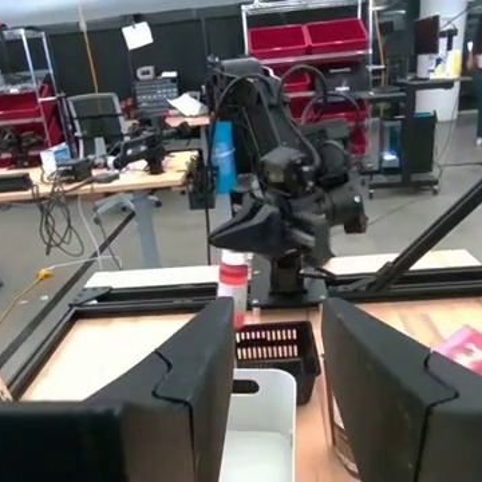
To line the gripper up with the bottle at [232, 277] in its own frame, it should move 0.9 inches left and 6.4 inches down.
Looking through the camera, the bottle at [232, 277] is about 20.9 inches away.
